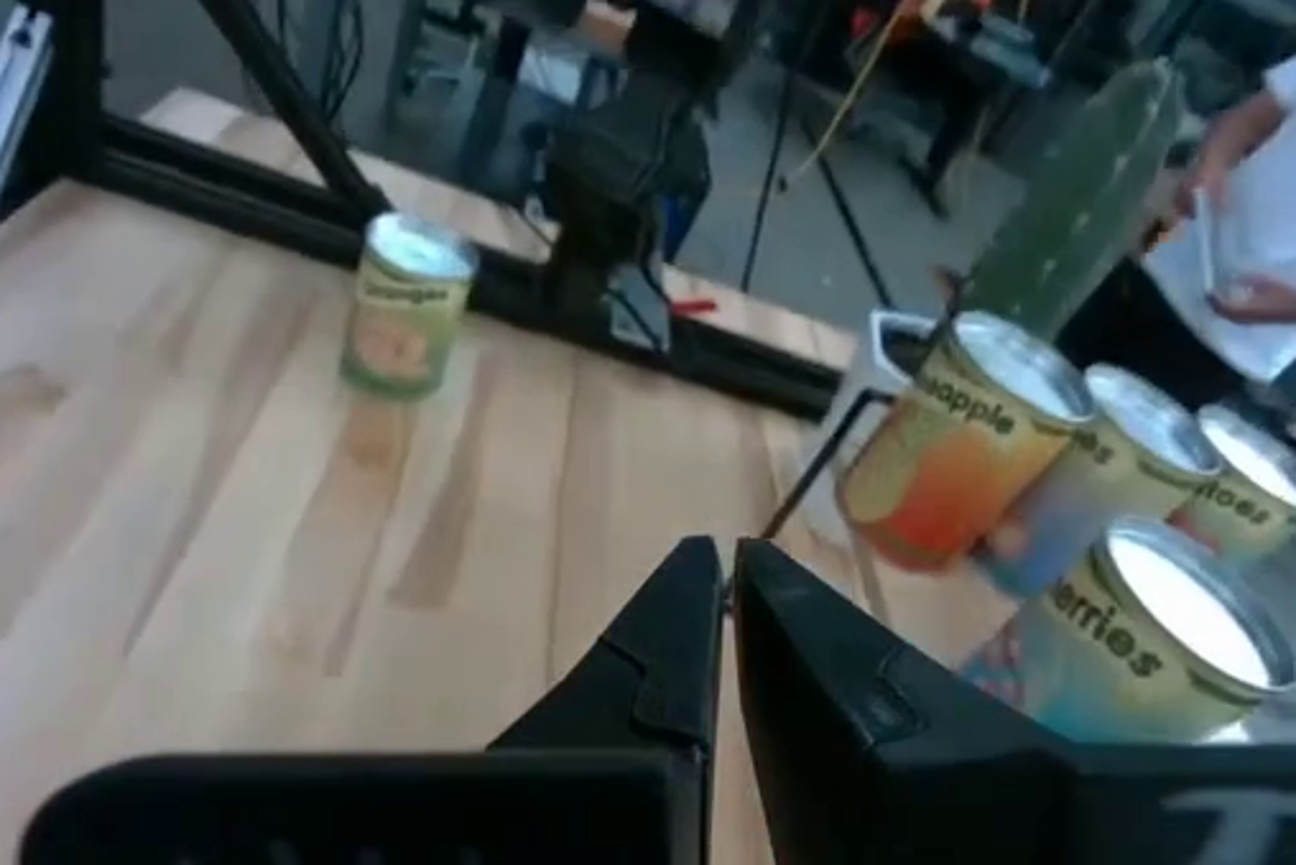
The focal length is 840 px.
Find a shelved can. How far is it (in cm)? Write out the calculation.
Location: (417, 271)
Opposite edges: (378, 394), (430, 224)
Span in pixels = sqrt((430 - 378)**2 + (394 - 224)**2) = 178 px
True span ~ 11.1 cm
Distance from the camera = focal length * true span / span in pixels = 840 * 11.1 / 178 = 52.4 cm
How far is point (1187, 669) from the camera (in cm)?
23.9
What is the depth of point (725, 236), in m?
3.035
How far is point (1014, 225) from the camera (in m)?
0.511
